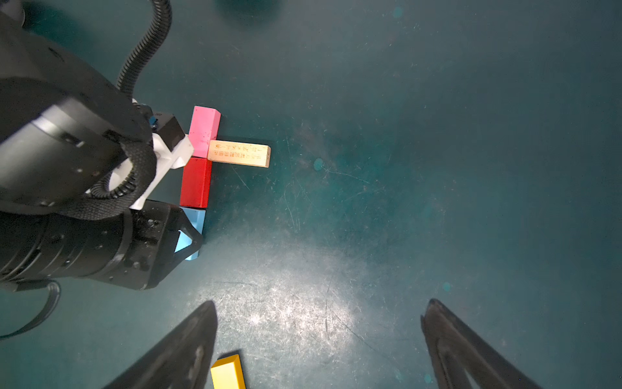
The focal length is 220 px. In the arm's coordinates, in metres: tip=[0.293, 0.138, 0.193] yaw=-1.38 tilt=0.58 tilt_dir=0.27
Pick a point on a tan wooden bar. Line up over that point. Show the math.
Tan wooden bar: at (240, 154)
Spot straight below the gripper: (322, 252)
Gap right in the picture ~ -0.104 m
Gap up in the picture ~ 0.115 m
Picture right, in the arm's axes = (cos(yaw), sin(yaw)) = (cos(-1.38), sin(-1.38)) = (0.190, -0.982)
Picture up, in the arm's axes = (-sin(yaw), cos(yaw)) = (0.982, 0.190)
Move = gap right * picture right + gap up * picture up = -0.104 * (0.190, -0.982) + 0.115 * (0.982, 0.190) = (0.093, 0.124) m
New position = tip + move = (0.293, 0.138) + (0.093, 0.124) = (0.386, 0.262) m
Length of the move = sqrt(0.093**2 + 0.124**2) = 0.155 m
Lined up before the move (within 0.02 m)? 0.155 >= 0.02, so no
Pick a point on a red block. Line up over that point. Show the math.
Red block: at (196, 182)
Spot straight below the gripper: (322, 252)
Gap right in the picture ~ -0.161 m
Gap up in the picture ~ 0.082 m
Picture right, in the arm's axes = (cos(yaw), sin(yaw)) = (cos(-1.38), sin(-1.38)) = (0.190, -0.982)
Picture up, in the arm's axes = (-sin(yaw), cos(yaw)) = (0.982, 0.190)
Move = gap right * picture right + gap up * picture up = -0.161 * (0.190, -0.982) + 0.082 * (0.982, 0.190) = (0.050, 0.174) m
New position = tip + move = (0.293, 0.138) + (0.050, 0.174) = (0.343, 0.312) m
Length of the move = sqrt(0.050**2 + 0.174**2) = 0.181 m
Lined up before the move (within 0.02 m)? 0.181 >= 0.02, so no
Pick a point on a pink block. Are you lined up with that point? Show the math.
Pink block: at (203, 131)
Spot straight below the gripper: (322, 252)
Gap right in the picture ~ -0.153 m
Gap up in the picture ~ 0.143 m
Picture right, in the arm's axes = (cos(yaw), sin(yaw)) = (cos(-1.38), sin(-1.38)) = (0.190, -0.982)
Picture up, in the arm's axes = (-sin(yaw), cos(yaw)) = (0.982, 0.190)
Move = gap right * picture right + gap up * picture up = -0.153 * (0.190, -0.982) + 0.143 * (0.982, 0.190) = (0.111, 0.177) m
New position = tip + move = (0.293, 0.138) + (0.111, 0.177) = (0.404, 0.315) m
Length of the move = sqrt(0.111**2 + 0.177**2) = 0.209 m
Lined up (within 0.02 m)? 0.209 >= 0.02, so no
